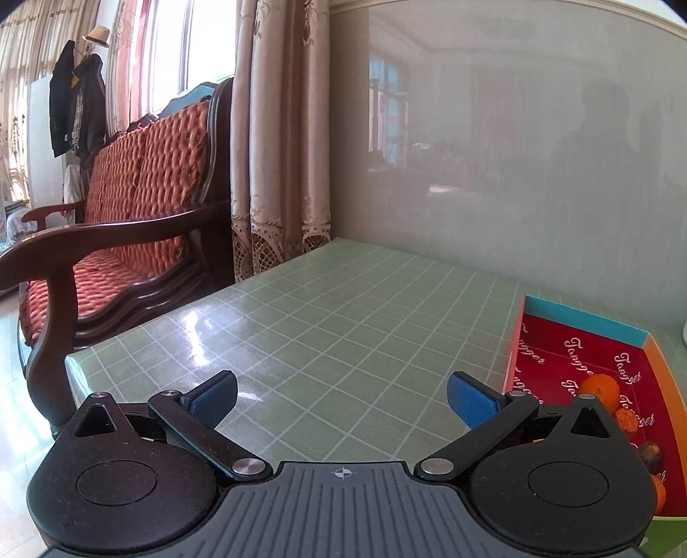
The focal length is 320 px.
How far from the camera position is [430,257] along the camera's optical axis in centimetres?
58.8

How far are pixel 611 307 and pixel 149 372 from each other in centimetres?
65.2

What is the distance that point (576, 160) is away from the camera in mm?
375

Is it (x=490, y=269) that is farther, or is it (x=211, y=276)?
(x=211, y=276)

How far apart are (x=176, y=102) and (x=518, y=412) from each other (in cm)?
114.5

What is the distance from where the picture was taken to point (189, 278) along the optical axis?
70.0cm

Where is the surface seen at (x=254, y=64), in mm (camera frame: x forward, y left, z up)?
(477, 168, 440)

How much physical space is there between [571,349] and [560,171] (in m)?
0.301

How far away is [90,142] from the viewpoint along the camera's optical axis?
1.286m

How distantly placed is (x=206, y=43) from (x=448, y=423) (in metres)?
1.434

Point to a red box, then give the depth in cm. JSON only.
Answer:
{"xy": [576, 352], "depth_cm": 27.7}

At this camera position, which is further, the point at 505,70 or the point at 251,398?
the point at 505,70

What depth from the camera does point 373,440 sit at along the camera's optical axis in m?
0.206

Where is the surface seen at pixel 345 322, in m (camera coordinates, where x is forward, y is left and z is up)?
(0.348, -0.003, -0.028)

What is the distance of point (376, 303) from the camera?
0.391 m

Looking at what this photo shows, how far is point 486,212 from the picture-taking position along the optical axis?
0.499 metres

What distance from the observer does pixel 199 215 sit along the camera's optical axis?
2.046ft
